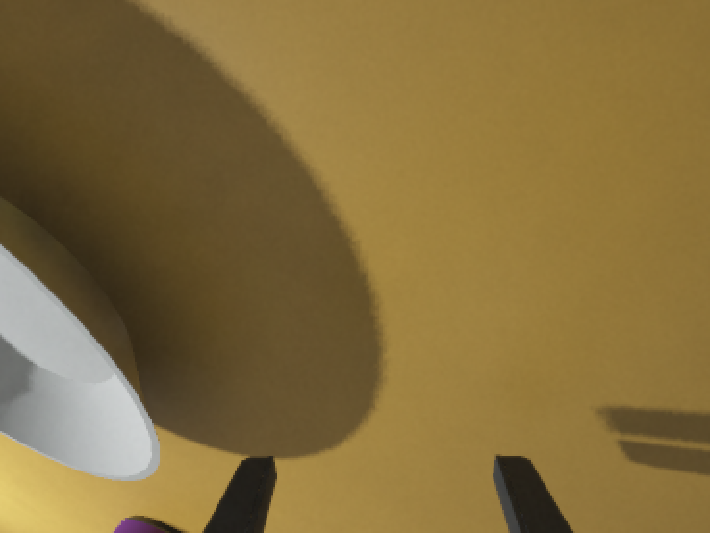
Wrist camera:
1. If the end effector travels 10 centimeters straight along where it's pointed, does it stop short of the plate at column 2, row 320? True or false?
false
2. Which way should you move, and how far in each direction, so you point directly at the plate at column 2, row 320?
left by 14.0 centimeters, up by 0.1 centimeters
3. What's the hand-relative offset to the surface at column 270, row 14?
left by 1.9 centimeters, up by 8.8 centimeters, forward by 0.5 centimeters
